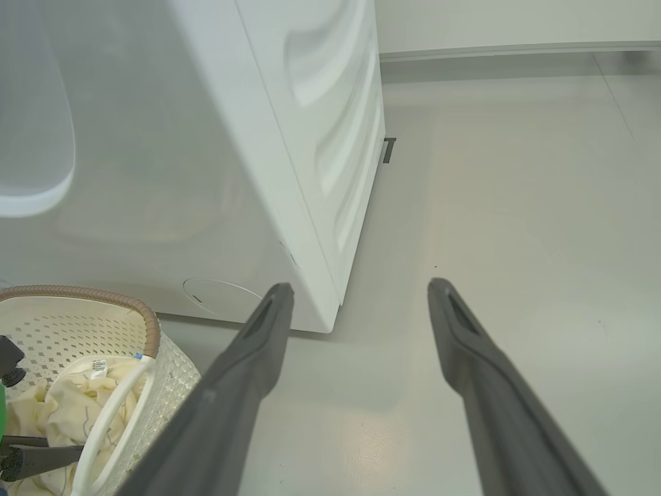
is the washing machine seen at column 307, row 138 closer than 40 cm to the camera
yes
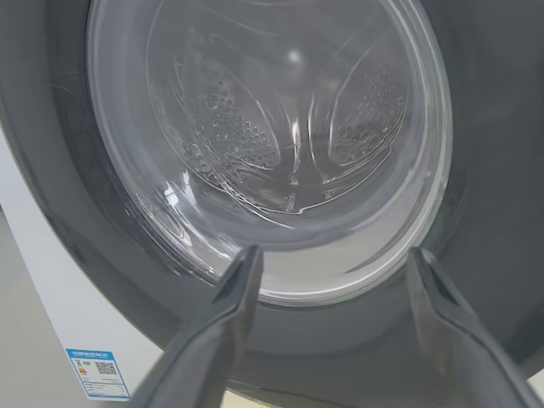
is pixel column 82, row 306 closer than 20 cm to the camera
no
